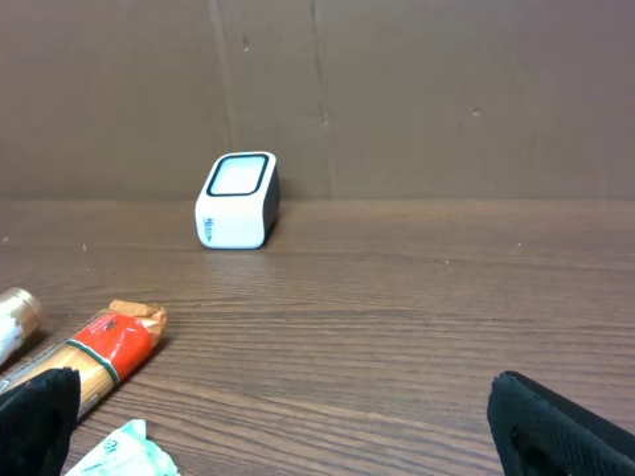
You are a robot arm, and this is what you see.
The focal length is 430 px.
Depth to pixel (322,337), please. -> 37.6 centimetres
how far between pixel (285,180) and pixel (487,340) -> 39.9 centimetres
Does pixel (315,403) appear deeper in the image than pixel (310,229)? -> no
